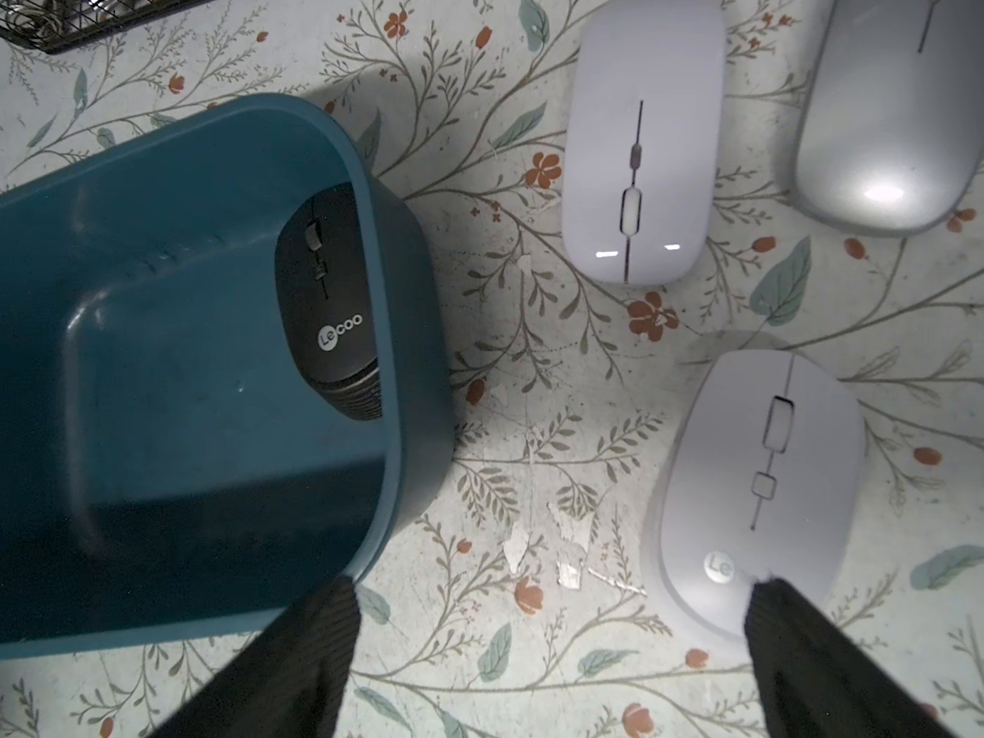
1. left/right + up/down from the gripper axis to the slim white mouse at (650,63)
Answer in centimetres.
3.3 centimetres right, 9.2 centimetres up
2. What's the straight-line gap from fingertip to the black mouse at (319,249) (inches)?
6.5 inches
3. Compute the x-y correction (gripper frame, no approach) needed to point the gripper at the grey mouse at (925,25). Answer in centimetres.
11.9 centimetres right, 10.2 centimetres up
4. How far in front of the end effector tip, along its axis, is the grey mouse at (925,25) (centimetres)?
12.0 centimetres
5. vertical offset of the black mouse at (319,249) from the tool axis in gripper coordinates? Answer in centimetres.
2.8 centimetres up
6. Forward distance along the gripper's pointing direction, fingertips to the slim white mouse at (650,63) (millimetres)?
142 millimetres
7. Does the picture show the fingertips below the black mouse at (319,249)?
yes
